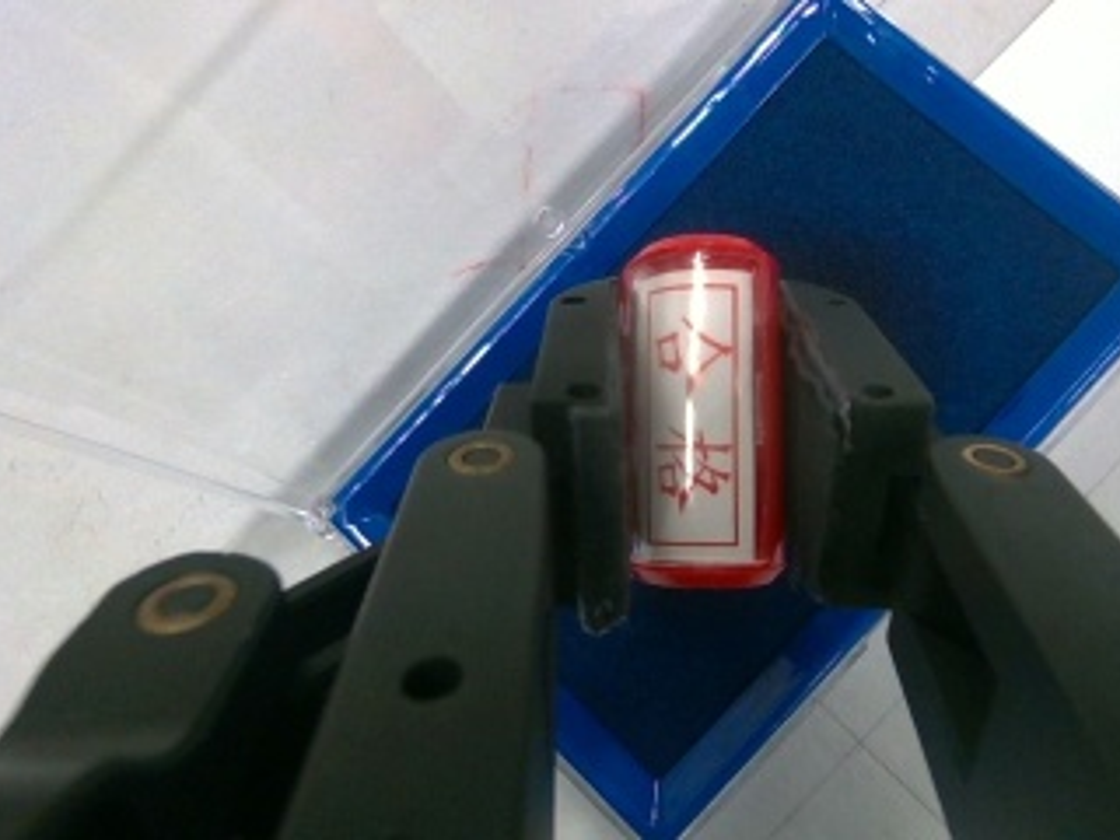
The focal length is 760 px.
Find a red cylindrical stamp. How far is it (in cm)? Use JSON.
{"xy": [698, 288], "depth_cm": 10.3}
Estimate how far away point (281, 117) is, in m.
0.161
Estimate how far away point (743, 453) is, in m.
0.101
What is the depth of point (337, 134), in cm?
15.9
